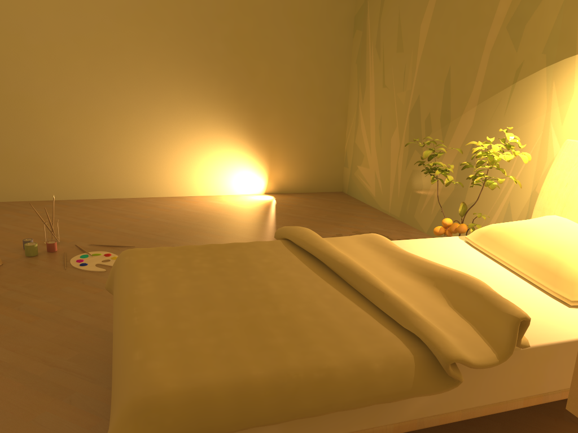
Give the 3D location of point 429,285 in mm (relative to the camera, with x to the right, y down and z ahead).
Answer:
(506, 247, 1800)

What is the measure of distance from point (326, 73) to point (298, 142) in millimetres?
752

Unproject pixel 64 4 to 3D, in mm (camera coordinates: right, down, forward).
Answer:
(-1886, -1782, 4197)

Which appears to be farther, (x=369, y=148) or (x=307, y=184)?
(x=307, y=184)

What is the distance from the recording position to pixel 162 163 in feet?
15.7

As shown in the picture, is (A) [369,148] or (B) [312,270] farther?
(A) [369,148]

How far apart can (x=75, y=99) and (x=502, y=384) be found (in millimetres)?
4142

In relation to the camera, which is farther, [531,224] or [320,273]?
[531,224]

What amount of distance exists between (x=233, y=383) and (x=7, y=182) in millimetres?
4036

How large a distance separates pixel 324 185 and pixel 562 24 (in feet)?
9.80

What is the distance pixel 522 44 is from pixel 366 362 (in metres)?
2.50

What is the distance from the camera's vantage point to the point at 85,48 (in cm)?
433

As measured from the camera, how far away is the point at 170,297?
1630 millimetres

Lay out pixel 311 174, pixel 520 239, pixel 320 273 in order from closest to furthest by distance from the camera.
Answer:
pixel 320 273
pixel 520 239
pixel 311 174

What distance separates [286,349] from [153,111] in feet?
12.4

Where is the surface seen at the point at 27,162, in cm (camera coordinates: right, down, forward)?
(-231, -48, 441)

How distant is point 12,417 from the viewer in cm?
167

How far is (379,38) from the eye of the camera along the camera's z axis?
4.59 meters

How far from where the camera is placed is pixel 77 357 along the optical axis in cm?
204

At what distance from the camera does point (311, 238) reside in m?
2.10

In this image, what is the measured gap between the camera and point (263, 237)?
3730mm

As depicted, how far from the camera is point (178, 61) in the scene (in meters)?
4.60

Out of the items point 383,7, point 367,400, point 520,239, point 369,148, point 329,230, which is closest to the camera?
point 367,400
